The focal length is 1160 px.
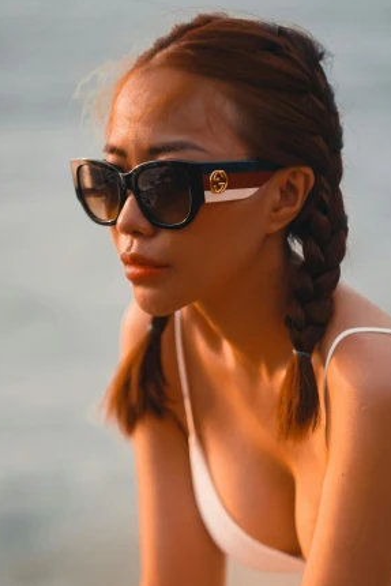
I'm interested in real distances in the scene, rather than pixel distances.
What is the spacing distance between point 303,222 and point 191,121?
17 centimetres

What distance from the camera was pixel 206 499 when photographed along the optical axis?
1346mm

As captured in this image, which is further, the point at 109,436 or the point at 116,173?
the point at 109,436

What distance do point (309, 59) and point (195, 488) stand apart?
519 millimetres

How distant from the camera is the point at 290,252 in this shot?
1264mm

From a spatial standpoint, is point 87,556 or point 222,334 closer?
point 222,334

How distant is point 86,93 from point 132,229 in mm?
266

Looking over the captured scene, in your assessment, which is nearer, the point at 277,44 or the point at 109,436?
the point at 277,44

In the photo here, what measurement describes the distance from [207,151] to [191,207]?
60mm

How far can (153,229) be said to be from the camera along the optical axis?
3.80 ft

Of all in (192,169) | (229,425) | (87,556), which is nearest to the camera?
(192,169)

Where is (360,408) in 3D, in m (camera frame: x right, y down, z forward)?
(0.15, 0.11, 1.08)

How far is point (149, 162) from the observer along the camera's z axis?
113 centimetres

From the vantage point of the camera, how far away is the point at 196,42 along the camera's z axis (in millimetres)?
1175

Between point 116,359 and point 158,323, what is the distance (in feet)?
11.5

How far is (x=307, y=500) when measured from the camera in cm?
126

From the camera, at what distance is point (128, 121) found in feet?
3.83

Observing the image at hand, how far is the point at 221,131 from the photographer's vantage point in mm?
1158

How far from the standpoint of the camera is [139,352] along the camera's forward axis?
1434mm

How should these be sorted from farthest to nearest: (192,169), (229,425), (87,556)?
1. (87,556)
2. (229,425)
3. (192,169)

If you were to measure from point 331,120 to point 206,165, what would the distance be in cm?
18

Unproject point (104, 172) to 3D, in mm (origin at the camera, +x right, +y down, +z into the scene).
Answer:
(-91, -120, 1171)

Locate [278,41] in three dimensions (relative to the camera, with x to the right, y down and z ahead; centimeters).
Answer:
(8, -25, 119)
